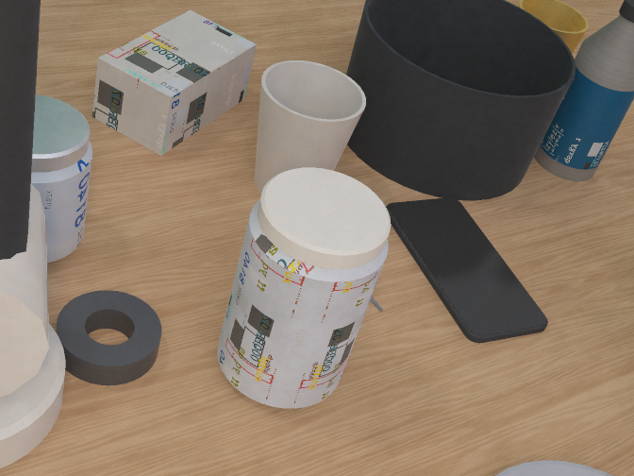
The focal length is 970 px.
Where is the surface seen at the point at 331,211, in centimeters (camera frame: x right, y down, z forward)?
(0.9, -1.6, 58.4)

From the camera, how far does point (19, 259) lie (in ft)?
1.652

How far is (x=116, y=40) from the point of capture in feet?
3.093

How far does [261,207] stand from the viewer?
1.887 feet

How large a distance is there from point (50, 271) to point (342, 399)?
0.226m

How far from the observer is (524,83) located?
96.0 centimetres

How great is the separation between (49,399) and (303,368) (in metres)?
0.155

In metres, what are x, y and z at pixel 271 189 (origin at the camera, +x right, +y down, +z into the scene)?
(-0.028, -0.029, 0.586)

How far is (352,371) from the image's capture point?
2.256 feet

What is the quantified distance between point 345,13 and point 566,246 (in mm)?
402

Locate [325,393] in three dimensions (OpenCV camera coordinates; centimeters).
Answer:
(0.6, 10.4, 64.9)

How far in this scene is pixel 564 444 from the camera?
2.239 ft

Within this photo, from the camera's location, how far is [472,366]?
71.9 centimetres

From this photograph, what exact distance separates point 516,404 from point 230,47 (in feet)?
1.309

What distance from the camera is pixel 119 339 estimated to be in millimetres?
660

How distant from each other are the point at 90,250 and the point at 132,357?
0.405ft

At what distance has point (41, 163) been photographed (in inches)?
24.91

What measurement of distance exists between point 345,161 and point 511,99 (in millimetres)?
162
